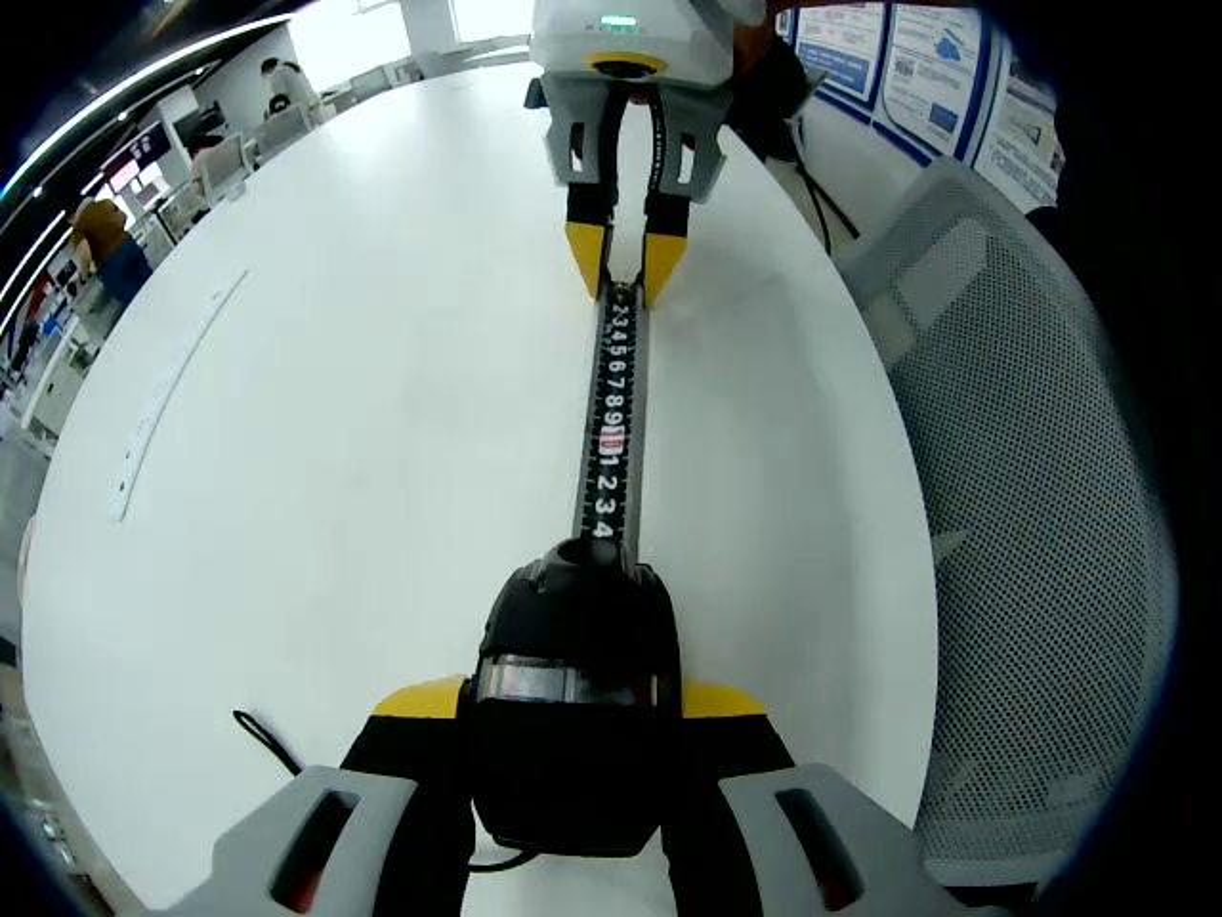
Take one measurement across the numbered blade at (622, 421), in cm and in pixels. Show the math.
True span ≈ 2.6 cm
Edges: (587, 420), (645, 423)
Span in the image = √((645 - 587)² + (423 - 420)²) = 58 px
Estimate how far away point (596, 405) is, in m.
0.183
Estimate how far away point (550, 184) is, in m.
0.289
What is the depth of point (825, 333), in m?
0.210
